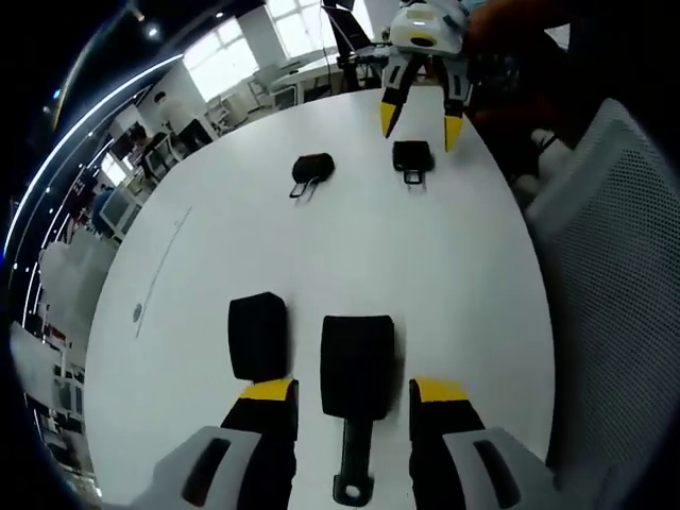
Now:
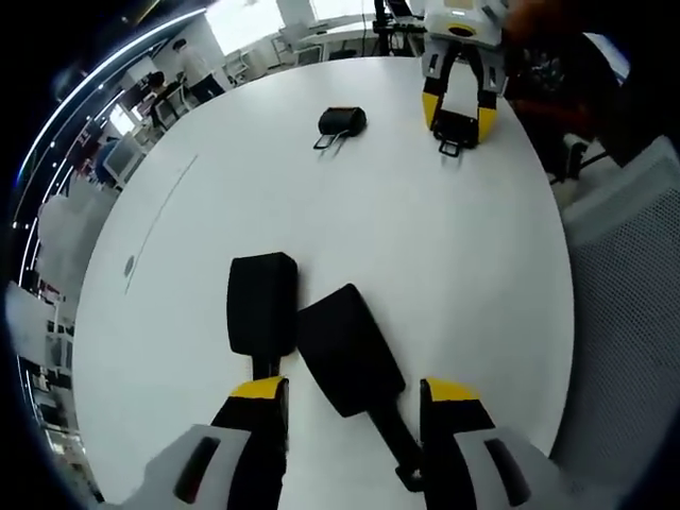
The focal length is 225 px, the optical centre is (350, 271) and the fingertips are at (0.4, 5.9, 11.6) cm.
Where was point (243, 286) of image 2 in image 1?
[241, 322]
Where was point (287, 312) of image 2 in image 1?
[279, 342]
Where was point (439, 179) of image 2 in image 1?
[407, 207]
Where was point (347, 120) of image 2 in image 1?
[317, 167]
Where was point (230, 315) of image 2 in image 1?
[231, 347]
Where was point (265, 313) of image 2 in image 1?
[260, 344]
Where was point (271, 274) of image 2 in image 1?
[263, 311]
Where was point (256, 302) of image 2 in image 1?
[252, 335]
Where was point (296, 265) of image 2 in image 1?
[284, 302]
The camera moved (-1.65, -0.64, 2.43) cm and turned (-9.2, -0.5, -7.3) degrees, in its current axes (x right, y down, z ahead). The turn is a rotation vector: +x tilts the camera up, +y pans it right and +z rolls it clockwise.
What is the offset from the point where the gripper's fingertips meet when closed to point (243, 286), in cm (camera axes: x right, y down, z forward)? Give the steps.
Same point in image 1: (241, 322)
Lens distortion: too large to triangulate
Depth by eye ≈ 14.9 cm
Right of the camera ≈ -7.6 cm
Down from the camera ≈ 1.1 cm
Offset = (right, down, depth) − fingertips = (-7.6, 1.1, 14.9) − (0.4, 5.9, 11.6) = (-8.0, -4.8, 3.3) cm
Between the fingers? no
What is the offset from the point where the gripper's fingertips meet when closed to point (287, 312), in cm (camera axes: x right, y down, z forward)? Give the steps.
Same point in image 1: (279, 342)
Lens distortion: too large to triangulate
Depth by eye ≈ 15.5 cm
Right of the camera ≈ -4.5 cm
Down from the camera ≈ 3.0 cm
Offset = (right, down, depth) − fingertips = (-4.5, 3.0, 15.5) − (0.4, 5.9, 11.6) = (-4.9, -2.9, 3.9) cm
Between the fingers? no
